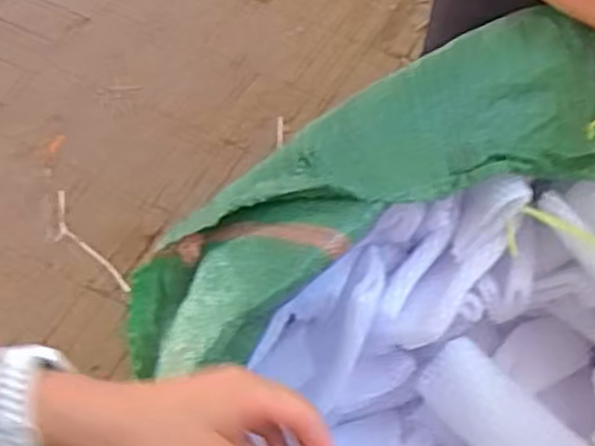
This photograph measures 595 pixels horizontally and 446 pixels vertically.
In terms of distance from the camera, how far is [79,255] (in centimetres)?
160.2

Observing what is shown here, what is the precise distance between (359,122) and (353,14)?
1.553 meters

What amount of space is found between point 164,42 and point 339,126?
1461 mm

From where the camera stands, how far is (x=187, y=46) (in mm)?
1957

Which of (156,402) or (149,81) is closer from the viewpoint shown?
(156,402)

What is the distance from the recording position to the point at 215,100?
1.880m

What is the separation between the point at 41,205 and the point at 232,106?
1.632 feet

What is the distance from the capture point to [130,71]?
1906 mm

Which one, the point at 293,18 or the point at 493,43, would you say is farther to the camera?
the point at 293,18

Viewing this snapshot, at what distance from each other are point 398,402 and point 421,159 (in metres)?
0.217

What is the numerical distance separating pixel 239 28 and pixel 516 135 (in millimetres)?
1493

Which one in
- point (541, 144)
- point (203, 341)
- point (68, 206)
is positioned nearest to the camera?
point (203, 341)

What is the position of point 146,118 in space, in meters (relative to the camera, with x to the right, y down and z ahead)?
(-0.353, -0.248, 1.834)

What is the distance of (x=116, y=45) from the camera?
1.943 metres

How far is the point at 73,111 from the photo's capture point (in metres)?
1.820

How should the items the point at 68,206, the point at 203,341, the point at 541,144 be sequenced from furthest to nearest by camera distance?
the point at 68,206 → the point at 541,144 → the point at 203,341

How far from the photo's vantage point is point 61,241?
161.8cm

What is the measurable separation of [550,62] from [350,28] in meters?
1.480

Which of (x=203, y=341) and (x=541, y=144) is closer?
(x=203, y=341)

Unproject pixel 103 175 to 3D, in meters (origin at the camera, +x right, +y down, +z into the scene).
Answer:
(-0.429, -0.104, 1.728)

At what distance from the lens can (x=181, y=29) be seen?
1.983 meters

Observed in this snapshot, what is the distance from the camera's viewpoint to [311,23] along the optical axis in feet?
6.663

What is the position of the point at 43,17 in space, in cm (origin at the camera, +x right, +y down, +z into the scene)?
(-62.8, -51.4, 195.5)
